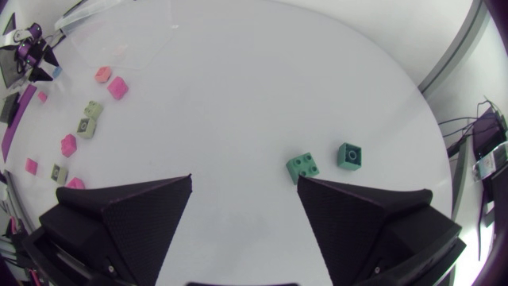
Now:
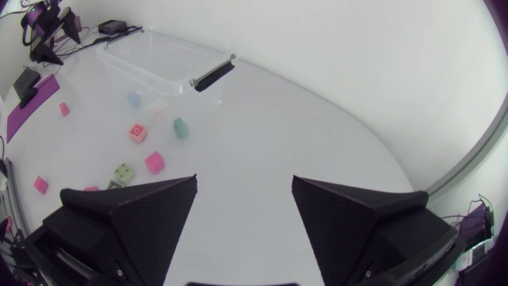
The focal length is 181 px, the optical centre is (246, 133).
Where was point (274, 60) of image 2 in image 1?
out of view
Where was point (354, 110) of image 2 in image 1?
[322, 9]
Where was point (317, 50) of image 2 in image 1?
out of view
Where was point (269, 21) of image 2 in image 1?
out of view
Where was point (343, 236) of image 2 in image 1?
on the gripper
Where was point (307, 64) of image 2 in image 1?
out of view
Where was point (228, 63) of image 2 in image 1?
out of view
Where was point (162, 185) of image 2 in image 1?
on the gripper
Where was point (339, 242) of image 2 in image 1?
on the gripper
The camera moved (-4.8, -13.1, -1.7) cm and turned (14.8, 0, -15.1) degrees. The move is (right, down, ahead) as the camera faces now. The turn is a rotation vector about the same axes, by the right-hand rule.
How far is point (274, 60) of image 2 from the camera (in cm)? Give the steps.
Match in image 1: out of view, so can't triangulate
Estimated depth ≈ 61.4 cm
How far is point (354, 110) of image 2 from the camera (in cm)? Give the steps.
Match in image 1: (322, 9)
Lens distortion: too large to triangulate
Estimated depth ≈ 57.9 cm
